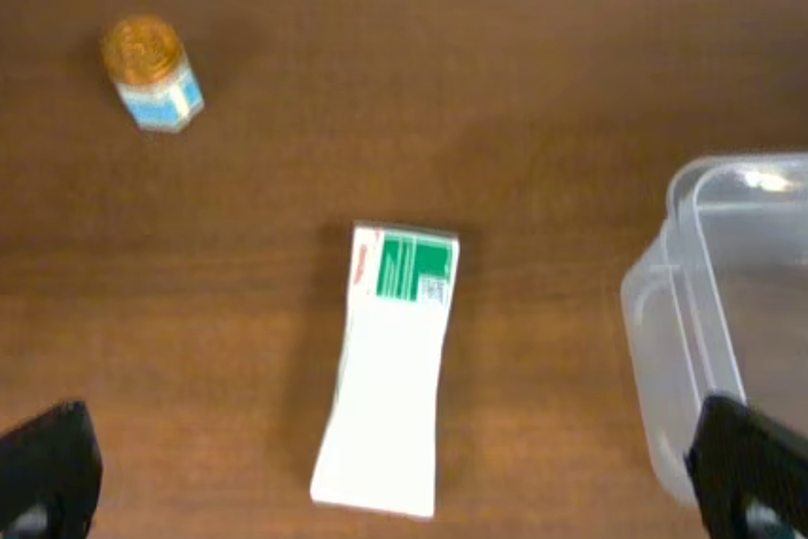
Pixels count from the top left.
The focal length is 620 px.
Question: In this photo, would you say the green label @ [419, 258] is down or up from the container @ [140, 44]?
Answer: down

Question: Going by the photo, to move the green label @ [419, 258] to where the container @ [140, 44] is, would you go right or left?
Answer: left

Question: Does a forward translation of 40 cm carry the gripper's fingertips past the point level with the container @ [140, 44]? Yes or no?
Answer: Yes

